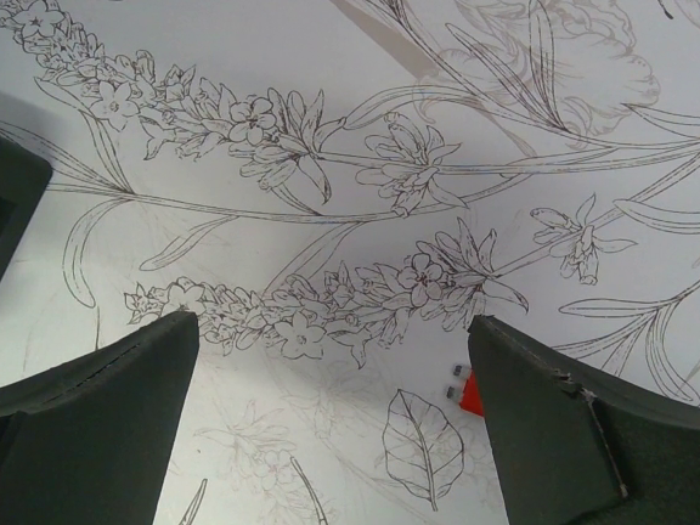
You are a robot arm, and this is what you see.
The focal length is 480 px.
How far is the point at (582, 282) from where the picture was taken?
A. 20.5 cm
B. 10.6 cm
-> A
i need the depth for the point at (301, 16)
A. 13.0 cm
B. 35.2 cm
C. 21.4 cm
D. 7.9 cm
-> C
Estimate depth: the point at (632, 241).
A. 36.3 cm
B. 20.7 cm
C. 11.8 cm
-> B
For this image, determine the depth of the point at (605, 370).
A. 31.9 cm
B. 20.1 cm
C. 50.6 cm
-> B
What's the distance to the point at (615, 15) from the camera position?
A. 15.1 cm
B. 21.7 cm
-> B
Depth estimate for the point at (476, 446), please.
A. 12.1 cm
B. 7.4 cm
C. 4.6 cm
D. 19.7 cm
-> D
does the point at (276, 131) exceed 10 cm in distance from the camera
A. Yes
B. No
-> A
